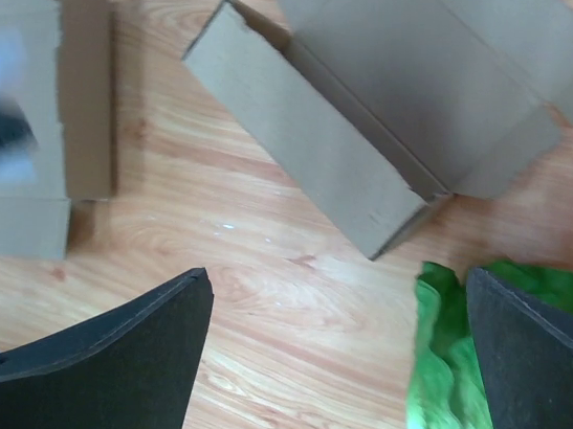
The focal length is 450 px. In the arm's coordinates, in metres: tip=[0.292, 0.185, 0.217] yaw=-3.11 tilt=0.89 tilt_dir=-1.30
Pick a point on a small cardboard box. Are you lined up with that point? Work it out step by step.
Small cardboard box: pixel (402, 103)
Going straight down, the gripper lands at: (385, 253)
Gap right in the image ≈ -0.003 m
Gap up in the image ≈ 0.107 m
Image right, in the arm's axes = (cos(yaw), sin(yaw)) = (cos(-3.11), sin(-3.11)) = (-1.000, -0.032)
Image up, in the arm's axes = (-sin(yaw), cos(yaw)) = (0.032, -1.000)
Move = gap right × image right + gap up × image up = -0.003 × (-1.000, -0.032) + 0.107 × (0.032, -1.000) = (0.006, -0.107) m
Goal = tip + move = (0.292, 0.185) + (0.006, -0.107) = (0.298, 0.078) m
Distance to move = √(0.006² + (-0.107)²) = 0.107 m
Lined up (within 0.02 m)? 0.107 ≥ 0.02, so no
